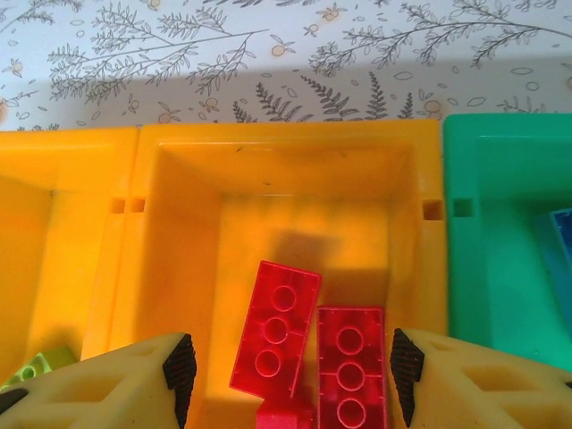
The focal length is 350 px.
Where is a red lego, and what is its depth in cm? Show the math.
Pixel: (350, 331)
Endpoints: (318, 368), (383, 368)
Size in the image = 383 − 318 = 65 px
Physical size ≈ 3.1 cm
Distance = focal length × physical size ÷ size in the image = 350 × 3.1 ÷ 65 = 16.7 cm
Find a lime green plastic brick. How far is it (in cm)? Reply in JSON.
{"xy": [48, 361], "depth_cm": 19.3}
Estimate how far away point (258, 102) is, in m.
0.227
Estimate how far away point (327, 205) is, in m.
0.203
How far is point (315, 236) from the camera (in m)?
0.201
